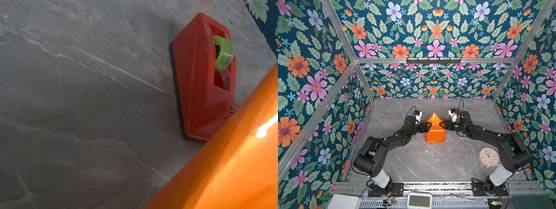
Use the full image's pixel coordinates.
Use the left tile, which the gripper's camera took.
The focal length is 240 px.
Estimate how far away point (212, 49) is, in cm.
30.0
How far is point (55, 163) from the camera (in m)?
0.204
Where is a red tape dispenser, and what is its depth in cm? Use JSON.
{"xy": [203, 79], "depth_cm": 29.3}
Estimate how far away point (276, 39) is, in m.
0.668
